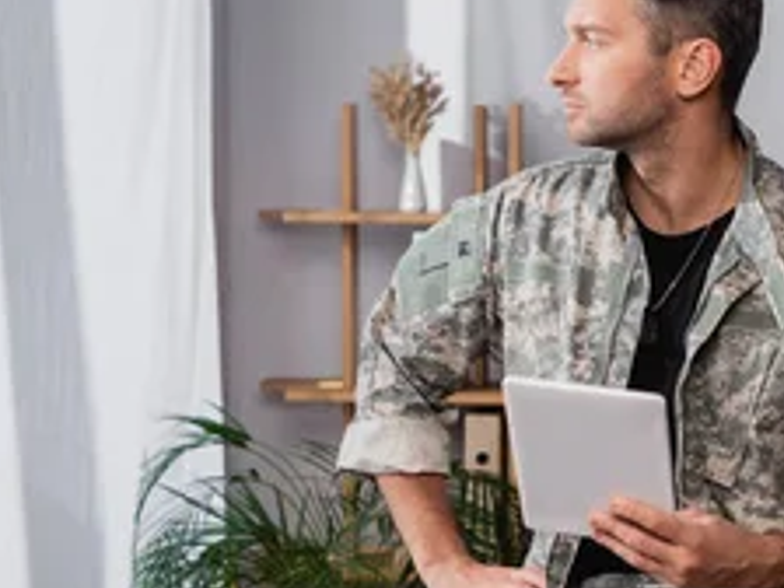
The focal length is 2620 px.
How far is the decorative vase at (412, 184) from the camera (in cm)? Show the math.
Edge pixels: (412, 149), (412, 214)
Real size ≈ 12.1 cm
Size in the image = 214 − 149 = 65 px
Distance = focal length × real size / size in the image = 2620 × 12.1 / 65 = 487.7 cm
